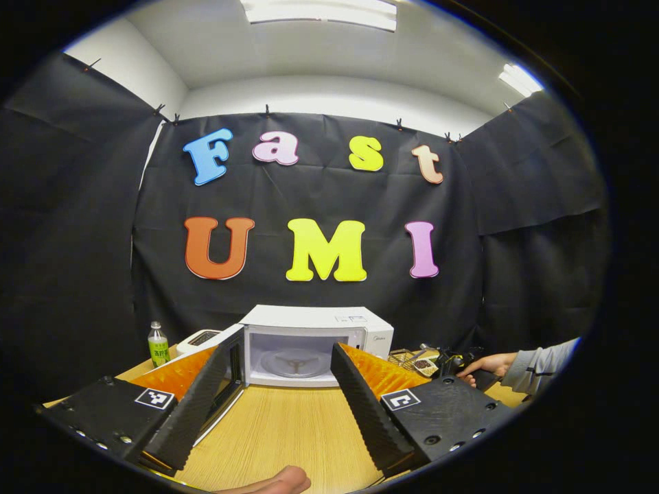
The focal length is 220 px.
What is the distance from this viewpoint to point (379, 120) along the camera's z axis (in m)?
1.138

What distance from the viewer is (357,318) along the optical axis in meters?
0.630

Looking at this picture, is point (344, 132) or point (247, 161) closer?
point (247, 161)

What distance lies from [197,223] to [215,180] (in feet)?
0.824

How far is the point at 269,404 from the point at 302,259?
644mm

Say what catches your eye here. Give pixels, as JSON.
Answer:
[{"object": "white microwave oven", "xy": [316, 343]}]

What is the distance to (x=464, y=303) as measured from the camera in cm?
100.8

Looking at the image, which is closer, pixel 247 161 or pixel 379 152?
pixel 247 161

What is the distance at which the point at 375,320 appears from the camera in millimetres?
597

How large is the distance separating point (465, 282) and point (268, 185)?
1.158 m

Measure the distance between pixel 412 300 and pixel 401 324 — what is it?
0.133m

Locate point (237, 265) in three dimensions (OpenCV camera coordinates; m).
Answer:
(-0.376, 0.089, 0.846)

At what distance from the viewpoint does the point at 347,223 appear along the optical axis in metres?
0.980

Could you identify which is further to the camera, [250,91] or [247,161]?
[250,91]

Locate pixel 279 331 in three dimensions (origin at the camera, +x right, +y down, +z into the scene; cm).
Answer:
(-12.0, 24.5, 51.3)

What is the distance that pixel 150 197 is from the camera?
0.758 m

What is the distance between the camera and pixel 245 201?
89.9 centimetres

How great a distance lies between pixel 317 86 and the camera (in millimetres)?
1233
